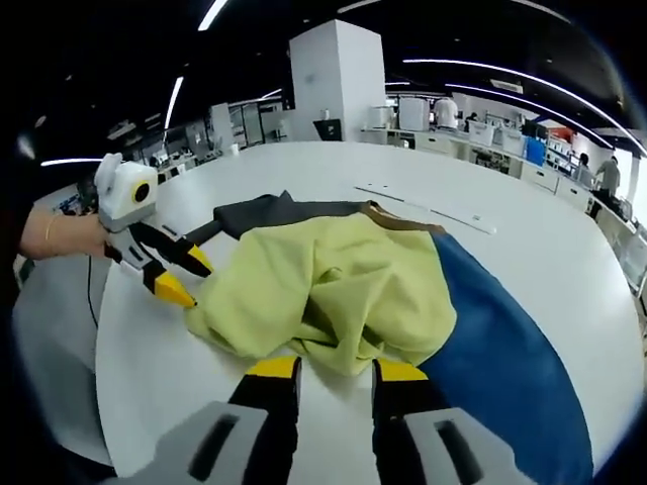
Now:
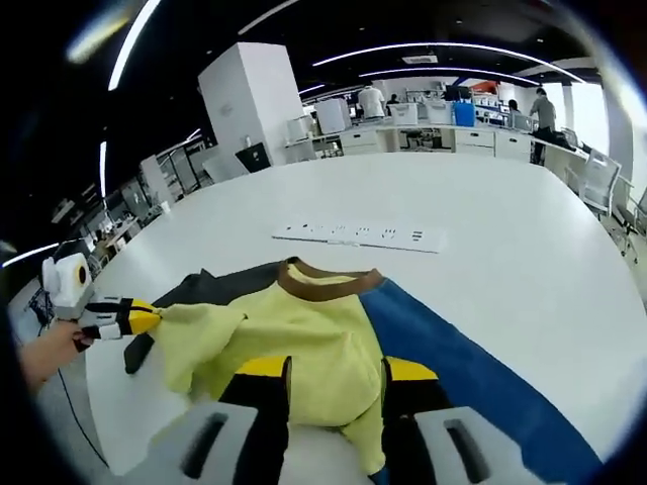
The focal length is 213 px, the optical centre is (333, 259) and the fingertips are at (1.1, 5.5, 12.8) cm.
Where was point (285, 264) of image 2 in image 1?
[367, 203]
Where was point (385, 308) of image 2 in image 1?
[448, 248]
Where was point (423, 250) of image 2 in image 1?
[479, 228]
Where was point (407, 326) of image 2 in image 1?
[464, 264]
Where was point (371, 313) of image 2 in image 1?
[437, 247]
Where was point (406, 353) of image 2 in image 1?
[461, 281]
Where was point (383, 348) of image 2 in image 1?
[443, 272]
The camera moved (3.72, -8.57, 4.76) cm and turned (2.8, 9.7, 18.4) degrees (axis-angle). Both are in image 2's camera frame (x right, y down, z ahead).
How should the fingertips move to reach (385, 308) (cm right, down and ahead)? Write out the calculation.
Same point in image 1: (448, 248)
Lens distortion: too large to triangulate
Depth ≈ 20.3 cm
Right of the camera ≈ 5.1 cm
Down from the camera ≈ 4.9 cm
From the fingertips = (right, down, depth) − fingertips = (5.1, 4.9, 20.3) − (1.1, 5.5, 12.8) = (4.0, -0.6, 7.5) cm
Between the fingers? no
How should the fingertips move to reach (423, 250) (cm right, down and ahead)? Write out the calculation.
Same point in image 1: (479, 228)
Lens distortion: too large to triangulate
Depth ≈ 27.1 cm
Right of the camera ≈ 12.1 cm
Down from the camera ≈ -1.3 cm
From the fingertips = (right, down, depth) − fingertips = (12.1, -1.3, 27.1) − (1.1, 5.5, 12.8) = (11.0, -6.8, 14.3) cm
Between the fingers? no
